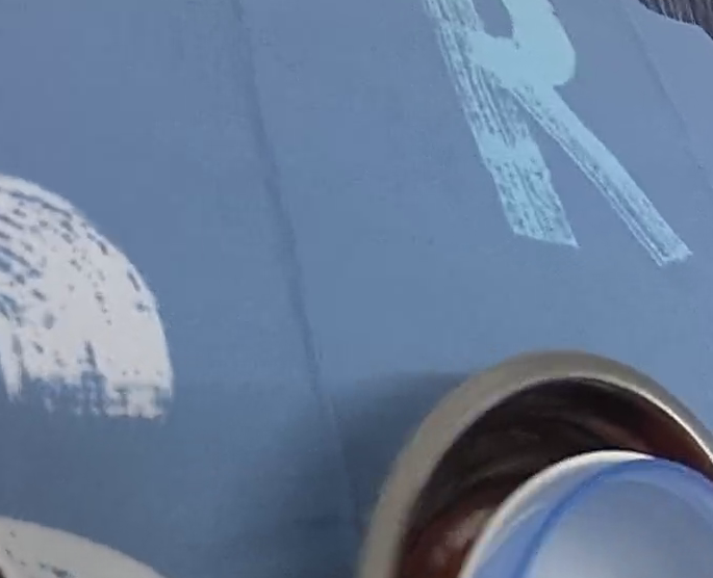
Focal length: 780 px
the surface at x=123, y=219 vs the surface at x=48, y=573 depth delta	5.0 centimeters
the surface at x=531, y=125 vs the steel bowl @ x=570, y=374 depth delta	13.8 centimeters
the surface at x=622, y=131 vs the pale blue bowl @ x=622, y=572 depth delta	18.5 centimeters
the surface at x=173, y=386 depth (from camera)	18.9 centimeters
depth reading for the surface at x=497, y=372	17.4 centimeters
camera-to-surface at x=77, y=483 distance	16.6 centimeters
